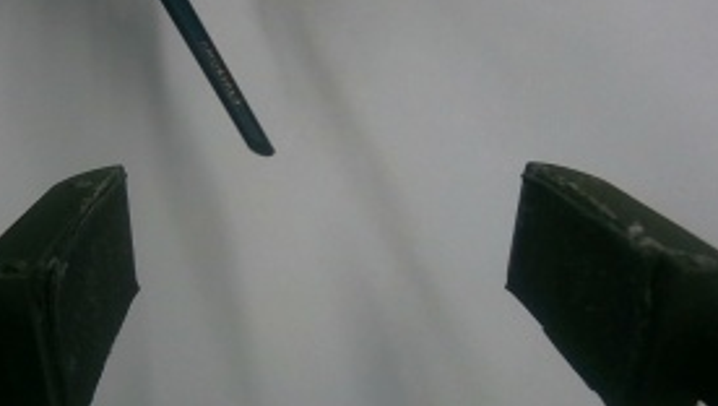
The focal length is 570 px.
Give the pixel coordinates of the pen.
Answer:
[204,45]

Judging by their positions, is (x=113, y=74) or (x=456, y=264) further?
(x=113, y=74)

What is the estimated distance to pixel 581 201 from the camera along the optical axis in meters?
0.09

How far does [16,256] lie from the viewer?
6.7cm

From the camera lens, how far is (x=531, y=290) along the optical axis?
0.336ft

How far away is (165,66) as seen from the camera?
0.830 feet

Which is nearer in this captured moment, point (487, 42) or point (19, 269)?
point (19, 269)

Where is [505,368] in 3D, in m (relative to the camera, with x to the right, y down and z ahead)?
(0.043, 0.049, 0.175)

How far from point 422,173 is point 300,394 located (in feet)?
0.30

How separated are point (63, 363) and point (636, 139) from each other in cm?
20.9

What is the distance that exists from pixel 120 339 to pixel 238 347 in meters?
0.04

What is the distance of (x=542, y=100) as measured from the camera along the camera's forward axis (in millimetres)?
232

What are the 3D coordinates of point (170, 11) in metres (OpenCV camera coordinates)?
(-0.052, -0.053, 0.153)

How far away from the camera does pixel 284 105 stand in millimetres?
236

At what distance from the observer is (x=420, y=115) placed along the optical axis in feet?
0.75

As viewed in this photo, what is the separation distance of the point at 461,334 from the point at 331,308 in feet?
0.14

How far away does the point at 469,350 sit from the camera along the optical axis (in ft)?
0.58

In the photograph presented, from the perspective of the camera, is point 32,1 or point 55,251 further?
point 32,1
